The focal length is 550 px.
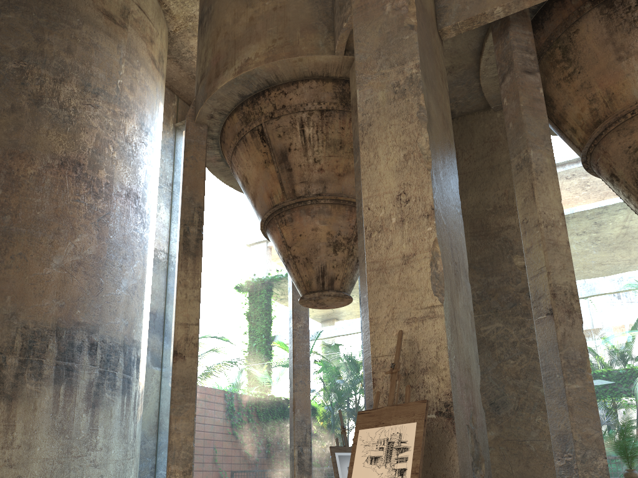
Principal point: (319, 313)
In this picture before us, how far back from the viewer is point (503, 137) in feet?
26.7

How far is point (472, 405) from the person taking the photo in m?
4.54

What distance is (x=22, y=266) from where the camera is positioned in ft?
28.2

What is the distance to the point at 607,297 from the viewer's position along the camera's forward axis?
50.9 metres

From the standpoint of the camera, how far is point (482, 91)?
8013mm

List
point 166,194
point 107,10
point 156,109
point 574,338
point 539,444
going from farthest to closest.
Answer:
1. point 166,194
2. point 156,109
3. point 107,10
4. point 539,444
5. point 574,338

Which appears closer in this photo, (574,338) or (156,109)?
(574,338)

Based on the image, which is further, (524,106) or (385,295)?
(524,106)

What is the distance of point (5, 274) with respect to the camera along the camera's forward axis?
846 centimetres

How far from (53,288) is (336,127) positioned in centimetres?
516

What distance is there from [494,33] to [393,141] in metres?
2.78

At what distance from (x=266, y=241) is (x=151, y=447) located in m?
35.1

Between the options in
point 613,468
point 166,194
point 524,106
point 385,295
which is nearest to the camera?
point 385,295

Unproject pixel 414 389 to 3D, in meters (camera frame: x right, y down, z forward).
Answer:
(0.72, 0.58, 4.16)

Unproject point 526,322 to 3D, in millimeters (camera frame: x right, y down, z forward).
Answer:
(2771, 122, 7303)

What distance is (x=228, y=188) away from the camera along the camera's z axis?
26324 mm

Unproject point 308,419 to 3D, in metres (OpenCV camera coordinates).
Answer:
(-0.19, 1.87, 9.62)

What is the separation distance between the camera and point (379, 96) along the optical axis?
500 cm

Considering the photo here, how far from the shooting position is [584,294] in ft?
133

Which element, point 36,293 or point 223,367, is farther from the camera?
point 223,367

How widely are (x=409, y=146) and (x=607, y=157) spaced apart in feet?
10.6

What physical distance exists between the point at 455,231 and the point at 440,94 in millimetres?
1489

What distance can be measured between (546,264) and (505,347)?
2322 mm
